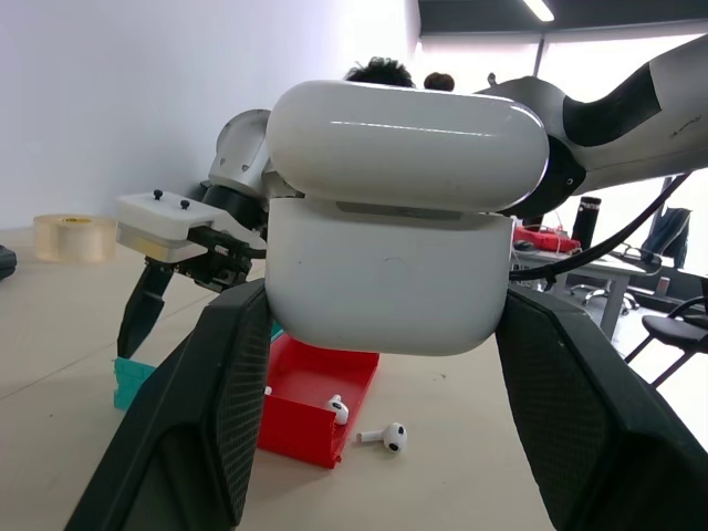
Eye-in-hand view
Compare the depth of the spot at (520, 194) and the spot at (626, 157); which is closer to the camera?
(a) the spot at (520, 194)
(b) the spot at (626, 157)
a
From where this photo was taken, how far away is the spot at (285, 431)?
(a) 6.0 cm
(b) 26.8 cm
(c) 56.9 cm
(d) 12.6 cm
b
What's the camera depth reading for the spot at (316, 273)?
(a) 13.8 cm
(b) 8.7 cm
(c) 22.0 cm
b
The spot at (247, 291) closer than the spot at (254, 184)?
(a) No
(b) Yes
b
